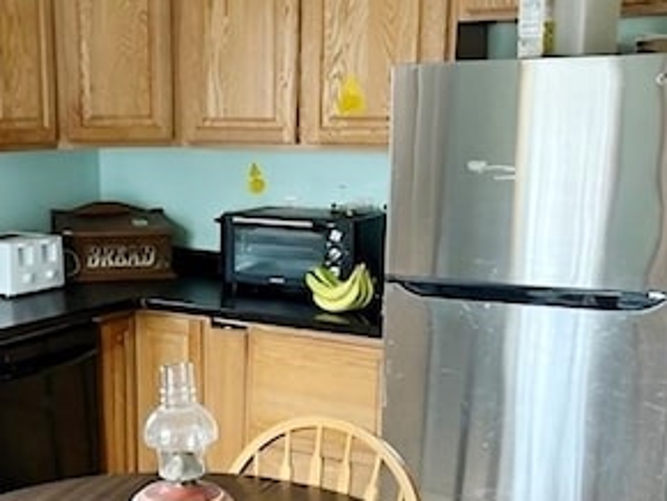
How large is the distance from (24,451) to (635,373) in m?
1.67

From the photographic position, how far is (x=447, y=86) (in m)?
2.73

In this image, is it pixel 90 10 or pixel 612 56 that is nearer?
pixel 612 56

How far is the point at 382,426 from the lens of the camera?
2.92 metres

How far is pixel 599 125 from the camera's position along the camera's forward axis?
8.45 ft

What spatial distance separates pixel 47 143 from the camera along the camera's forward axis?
3570 millimetres

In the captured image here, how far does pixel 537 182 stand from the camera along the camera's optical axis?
104 inches

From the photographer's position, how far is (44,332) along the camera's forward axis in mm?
3095

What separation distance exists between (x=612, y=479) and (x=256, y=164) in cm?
177

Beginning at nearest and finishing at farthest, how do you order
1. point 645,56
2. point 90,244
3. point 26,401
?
point 645,56, point 26,401, point 90,244

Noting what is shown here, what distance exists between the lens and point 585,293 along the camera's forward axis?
263cm

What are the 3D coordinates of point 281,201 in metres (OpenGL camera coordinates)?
(-0.18, 0.17, -3.87)

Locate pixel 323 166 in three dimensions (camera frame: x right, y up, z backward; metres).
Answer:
(-0.04, 0.28, -3.78)

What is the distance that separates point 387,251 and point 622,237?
1.91ft

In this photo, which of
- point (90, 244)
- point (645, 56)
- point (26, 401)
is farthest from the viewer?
point (90, 244)

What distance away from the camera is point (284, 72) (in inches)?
138

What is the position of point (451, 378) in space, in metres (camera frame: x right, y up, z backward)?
(0.30, -0.32, -2.80)

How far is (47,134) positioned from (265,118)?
718mm

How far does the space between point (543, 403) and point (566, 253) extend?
0.36 m

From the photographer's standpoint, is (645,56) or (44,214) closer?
(645,56)

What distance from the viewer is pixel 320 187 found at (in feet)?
12.4

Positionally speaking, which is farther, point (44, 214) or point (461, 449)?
point (44, 214)

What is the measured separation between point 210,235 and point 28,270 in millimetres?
765
